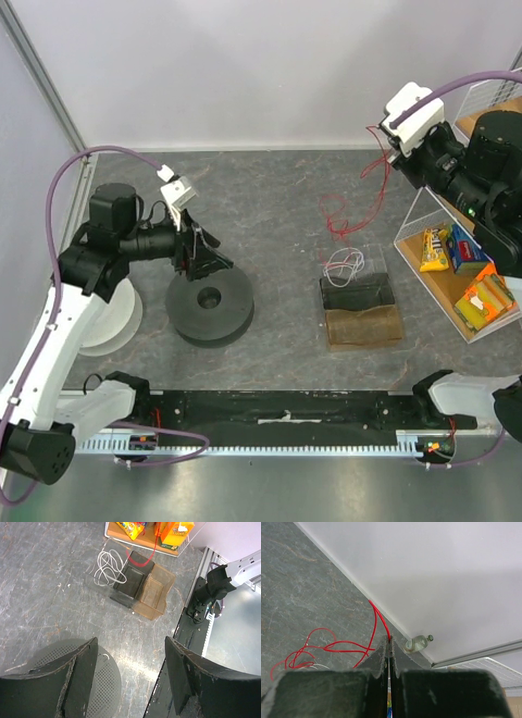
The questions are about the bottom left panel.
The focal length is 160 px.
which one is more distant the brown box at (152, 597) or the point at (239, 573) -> The brown box at (152, 597)
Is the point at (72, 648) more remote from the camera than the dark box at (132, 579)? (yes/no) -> No
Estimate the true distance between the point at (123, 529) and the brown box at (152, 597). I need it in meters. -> ~0.278 m
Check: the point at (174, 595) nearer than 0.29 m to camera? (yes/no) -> No
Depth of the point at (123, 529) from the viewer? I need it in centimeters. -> ~57.9 cm
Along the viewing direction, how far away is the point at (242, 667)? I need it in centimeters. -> ~56.7 cm
